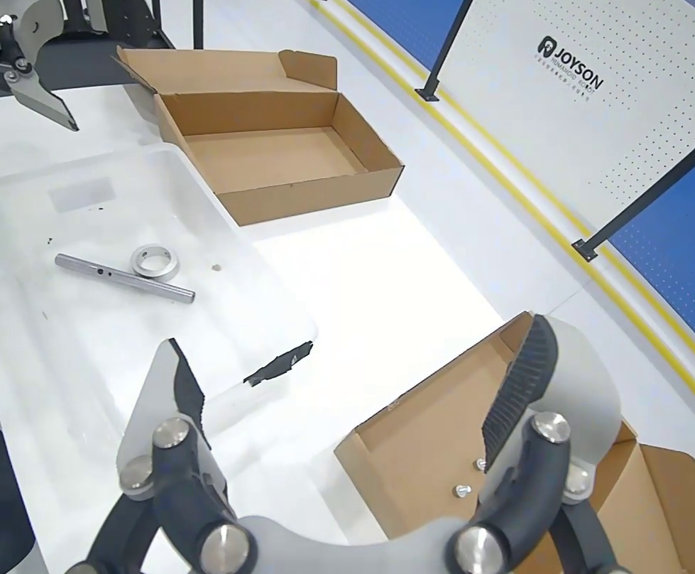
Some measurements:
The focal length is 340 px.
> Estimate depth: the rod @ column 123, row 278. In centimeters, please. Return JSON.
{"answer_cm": 38.8}
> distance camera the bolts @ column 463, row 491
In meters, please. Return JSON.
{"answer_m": 0.356}
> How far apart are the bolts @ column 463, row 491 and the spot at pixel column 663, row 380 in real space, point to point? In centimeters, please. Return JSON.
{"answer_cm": 176.0}
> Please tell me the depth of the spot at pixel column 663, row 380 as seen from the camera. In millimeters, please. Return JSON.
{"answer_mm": 1455}
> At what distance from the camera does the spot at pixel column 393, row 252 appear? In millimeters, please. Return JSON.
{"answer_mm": 546}
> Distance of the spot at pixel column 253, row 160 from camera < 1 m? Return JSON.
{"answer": true}
